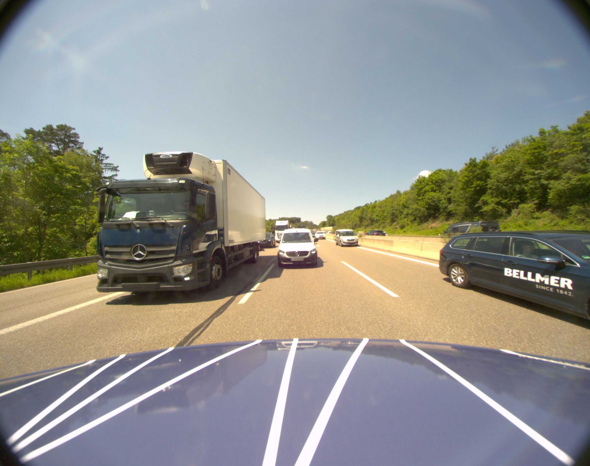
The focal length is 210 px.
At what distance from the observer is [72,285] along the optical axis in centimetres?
754

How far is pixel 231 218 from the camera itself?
7169 mm

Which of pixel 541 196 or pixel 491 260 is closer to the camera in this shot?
pixel 491 260

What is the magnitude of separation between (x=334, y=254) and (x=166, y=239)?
12394mm

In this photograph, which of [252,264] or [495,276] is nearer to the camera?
[495,276]

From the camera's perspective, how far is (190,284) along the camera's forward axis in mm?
4799

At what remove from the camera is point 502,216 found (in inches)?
1478

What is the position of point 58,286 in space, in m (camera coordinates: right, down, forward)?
(-8.57, 1.83, 7.48)

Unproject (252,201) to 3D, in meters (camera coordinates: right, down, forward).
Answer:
(-2.17, -1.71, 10.33)

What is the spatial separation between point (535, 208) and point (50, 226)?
2430 inches

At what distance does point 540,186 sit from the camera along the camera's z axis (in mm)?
31921

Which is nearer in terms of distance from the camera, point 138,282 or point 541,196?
point 138,282

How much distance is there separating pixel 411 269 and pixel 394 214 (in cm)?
7849

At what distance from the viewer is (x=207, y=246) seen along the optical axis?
5.57 metres

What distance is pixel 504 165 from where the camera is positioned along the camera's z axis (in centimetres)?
3593

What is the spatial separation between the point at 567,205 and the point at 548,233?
5.82 metres

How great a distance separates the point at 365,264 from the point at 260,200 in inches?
274

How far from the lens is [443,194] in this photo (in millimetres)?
54795

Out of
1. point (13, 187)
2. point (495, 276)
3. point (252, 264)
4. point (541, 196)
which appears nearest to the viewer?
point (495, 276)

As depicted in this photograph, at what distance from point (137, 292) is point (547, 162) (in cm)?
5058

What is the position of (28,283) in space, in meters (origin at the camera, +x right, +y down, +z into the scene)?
(-9.52, 1.72, 7.36)

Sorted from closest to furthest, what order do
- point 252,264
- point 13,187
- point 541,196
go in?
point 252,264 → point 13,187 → point 541,196

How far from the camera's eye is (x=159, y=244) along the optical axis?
455 centimetres
